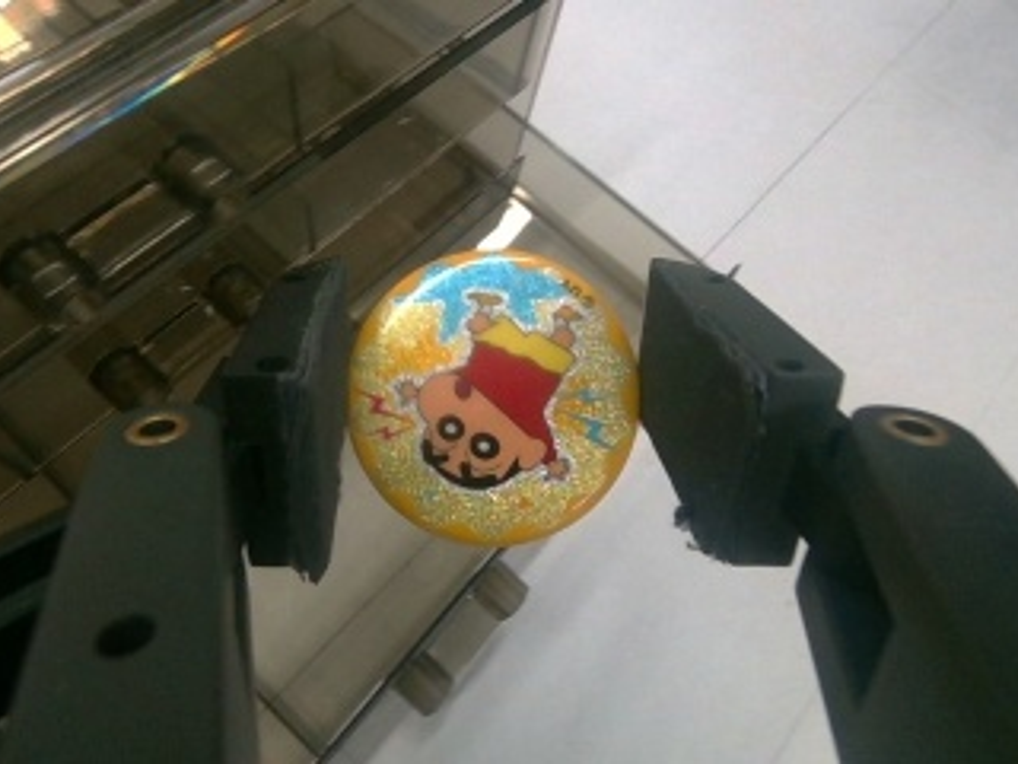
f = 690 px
Ignore everything else; how wide is the round cartoon badge? Answer in cm. A rough figure will do. Tell me briefly.
4 cm wide.
How far does the camera sit from the round cartoon badge? Answer in cm. A rough figure will do. Tell me briefly.
About 9 cm.
